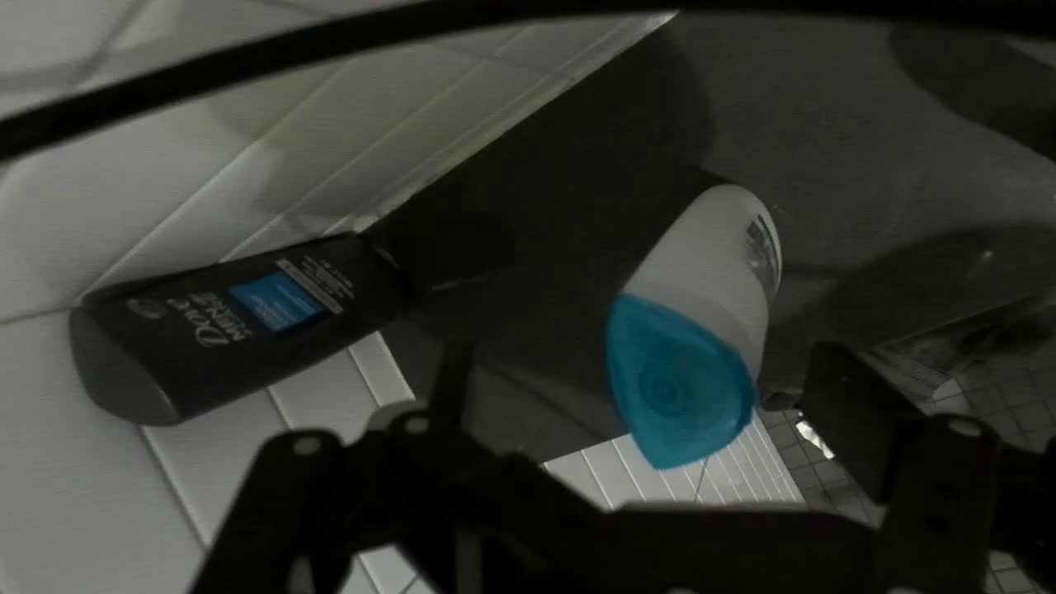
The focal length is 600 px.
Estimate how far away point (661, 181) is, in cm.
36.3
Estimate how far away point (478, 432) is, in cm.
46.2
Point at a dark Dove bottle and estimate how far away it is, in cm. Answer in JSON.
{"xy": [238, 322], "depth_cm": 32.4}
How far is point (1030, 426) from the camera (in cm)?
116.1
